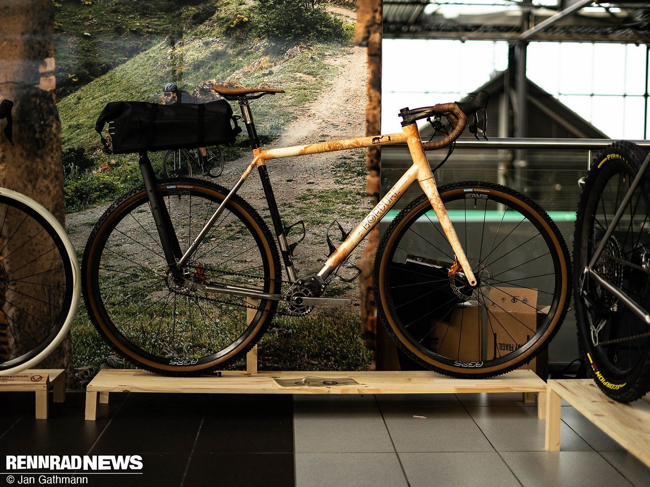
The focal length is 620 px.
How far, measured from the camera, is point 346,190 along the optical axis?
286cm

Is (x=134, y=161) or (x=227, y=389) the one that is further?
(x=134, y=161)

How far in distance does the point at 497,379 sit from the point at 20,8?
2595 millimetres

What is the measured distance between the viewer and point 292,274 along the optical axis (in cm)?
252

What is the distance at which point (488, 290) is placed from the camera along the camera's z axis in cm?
280

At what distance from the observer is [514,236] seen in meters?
3.12

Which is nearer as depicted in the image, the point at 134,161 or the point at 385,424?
the point at 385,424

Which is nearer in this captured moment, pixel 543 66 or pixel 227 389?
pixel 227 389

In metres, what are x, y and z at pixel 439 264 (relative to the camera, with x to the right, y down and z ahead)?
(0.51, 0.09, 2.73)

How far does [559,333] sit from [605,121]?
115cm

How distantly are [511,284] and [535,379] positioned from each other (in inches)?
25.5

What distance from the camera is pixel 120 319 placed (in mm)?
2859

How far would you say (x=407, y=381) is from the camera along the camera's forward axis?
7.97 feet

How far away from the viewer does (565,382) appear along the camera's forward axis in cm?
216

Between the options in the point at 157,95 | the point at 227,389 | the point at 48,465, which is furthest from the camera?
the point at 157,95

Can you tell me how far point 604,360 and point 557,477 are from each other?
1.35ft

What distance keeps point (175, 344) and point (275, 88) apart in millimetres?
1280

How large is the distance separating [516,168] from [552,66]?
2.00 feet

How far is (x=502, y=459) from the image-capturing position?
206 centimetres

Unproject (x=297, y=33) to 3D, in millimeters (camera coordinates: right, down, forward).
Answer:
(-127, -963, 2824)

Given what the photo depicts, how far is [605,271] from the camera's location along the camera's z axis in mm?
2047

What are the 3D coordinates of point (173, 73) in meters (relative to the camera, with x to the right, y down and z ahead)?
(-0.69, -0.78, 2.81)

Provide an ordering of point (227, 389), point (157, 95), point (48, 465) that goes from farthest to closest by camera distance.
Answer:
1. point (157, 95)
2. point (227, 389)
3. point (48, 465)
